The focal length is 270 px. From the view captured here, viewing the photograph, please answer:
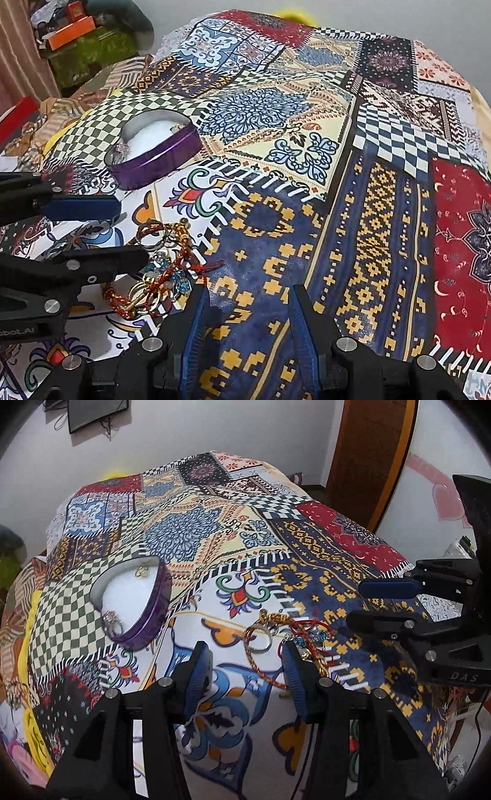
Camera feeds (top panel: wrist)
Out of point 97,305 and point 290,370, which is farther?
point 97,305

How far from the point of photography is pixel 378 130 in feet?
0.849

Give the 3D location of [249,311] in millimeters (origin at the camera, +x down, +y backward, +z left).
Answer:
(55, -127, -2)

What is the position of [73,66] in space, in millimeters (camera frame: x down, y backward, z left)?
(-840, -1272, 1036)

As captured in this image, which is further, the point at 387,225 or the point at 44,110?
the point at 44,110

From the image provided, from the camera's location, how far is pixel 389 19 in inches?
37.30

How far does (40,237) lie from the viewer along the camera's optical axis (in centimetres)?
22.1

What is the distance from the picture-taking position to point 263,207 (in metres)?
0.183

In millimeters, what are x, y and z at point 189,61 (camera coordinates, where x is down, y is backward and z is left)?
(-290, -507, 116)

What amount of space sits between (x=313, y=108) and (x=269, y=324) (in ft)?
0.732

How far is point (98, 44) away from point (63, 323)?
170.6 cm

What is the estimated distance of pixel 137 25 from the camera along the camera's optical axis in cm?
135.8

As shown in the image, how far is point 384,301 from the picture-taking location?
0.131 meters

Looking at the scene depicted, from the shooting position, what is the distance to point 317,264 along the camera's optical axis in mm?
145

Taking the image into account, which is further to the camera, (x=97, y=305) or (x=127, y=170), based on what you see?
(x=127, y=170)

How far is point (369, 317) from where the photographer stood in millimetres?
126

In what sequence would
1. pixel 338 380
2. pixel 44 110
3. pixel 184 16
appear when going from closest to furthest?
pixel 338 380 → pixel 44 110 → pixel 184 16

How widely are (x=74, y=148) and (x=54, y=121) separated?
25.15 inches

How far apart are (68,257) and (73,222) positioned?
0.137 m

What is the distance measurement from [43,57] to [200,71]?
1.564 m

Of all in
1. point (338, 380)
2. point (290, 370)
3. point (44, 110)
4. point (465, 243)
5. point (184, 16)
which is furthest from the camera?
point (184, 16)

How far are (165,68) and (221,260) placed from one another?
460 mm

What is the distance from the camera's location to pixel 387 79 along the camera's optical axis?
0.489 m
